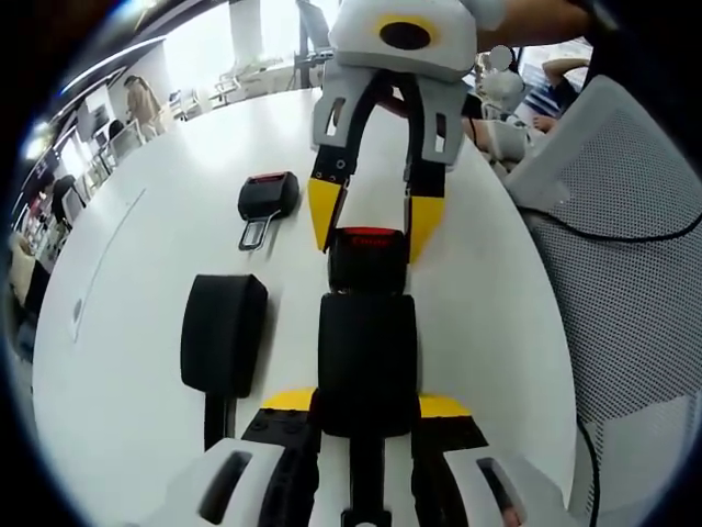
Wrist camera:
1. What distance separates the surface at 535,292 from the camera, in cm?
15.9 centimetres
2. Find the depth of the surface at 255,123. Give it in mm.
325 millimetres
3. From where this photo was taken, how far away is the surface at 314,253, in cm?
17.3 centimetres
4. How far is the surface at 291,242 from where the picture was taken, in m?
0.178 metres
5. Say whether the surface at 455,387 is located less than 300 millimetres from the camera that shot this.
Yes
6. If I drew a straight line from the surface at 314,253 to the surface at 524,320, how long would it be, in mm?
173 millimetres
